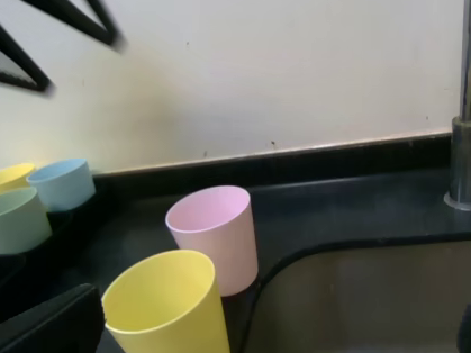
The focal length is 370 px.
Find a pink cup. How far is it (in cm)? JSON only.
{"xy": [208, 232], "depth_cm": 30.2}
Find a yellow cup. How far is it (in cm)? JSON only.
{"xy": [6, 180], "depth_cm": 52.0}
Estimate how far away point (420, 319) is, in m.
0.400
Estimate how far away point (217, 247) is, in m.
0.310
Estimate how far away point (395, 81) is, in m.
0.453
